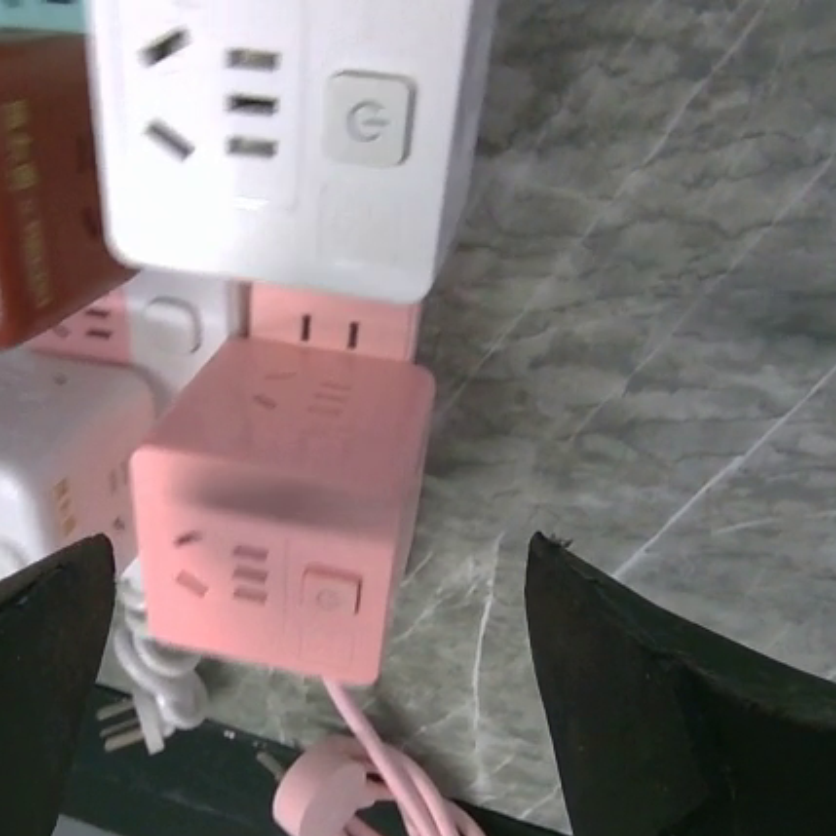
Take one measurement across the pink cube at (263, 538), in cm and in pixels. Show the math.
Real size ≈ 8.2 cm
Opposite edges: (239, 660), (303, 343)
Size in the image = √((303 − 239)² + (660 − 343)²) = 323 px
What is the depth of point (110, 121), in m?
0.125
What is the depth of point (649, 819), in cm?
8.7
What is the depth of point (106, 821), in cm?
42.6
